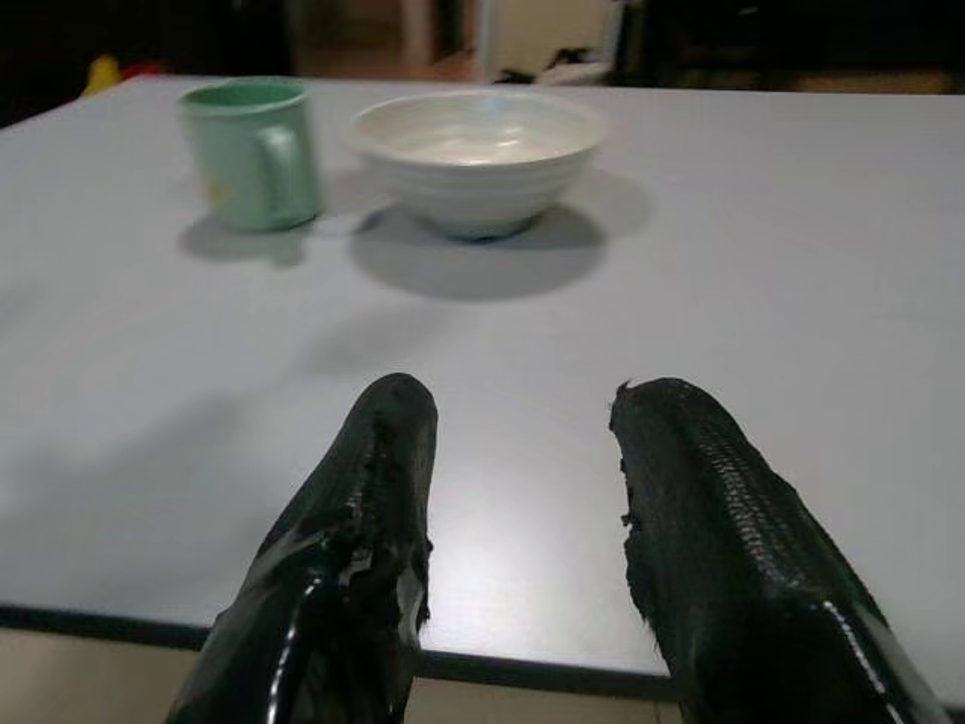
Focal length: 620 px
Tell me the width of the mug at x=255, y=151 in the real world. In millimeters, please. A rough figure will do.
Answer:
71 mm
